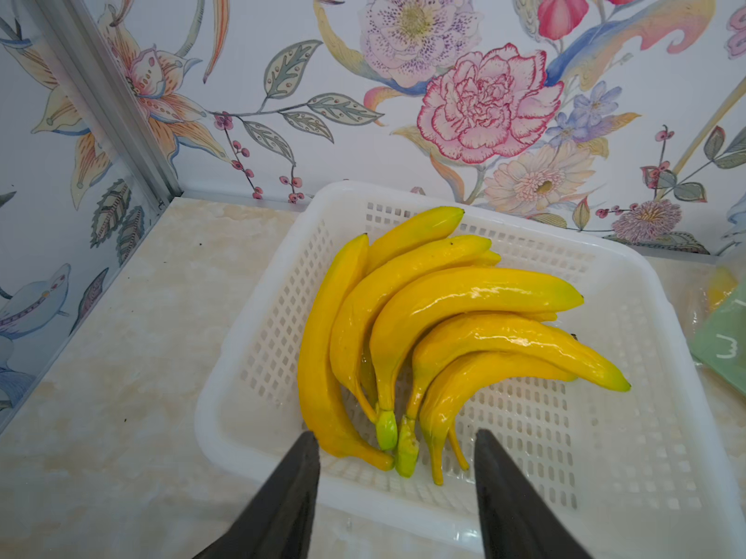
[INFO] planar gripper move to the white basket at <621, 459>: right 18.9 cm, down 16.4 cm
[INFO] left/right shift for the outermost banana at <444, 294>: right 3.7 cm
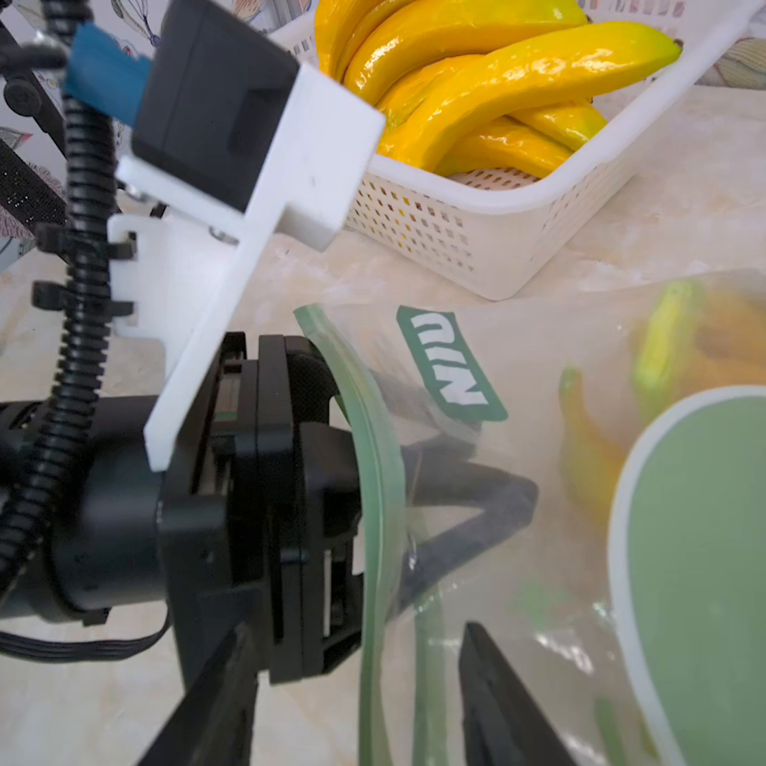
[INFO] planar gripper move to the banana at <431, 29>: right 4.7 cm, up 16.0 cm
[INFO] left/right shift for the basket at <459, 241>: right 5.6 cm
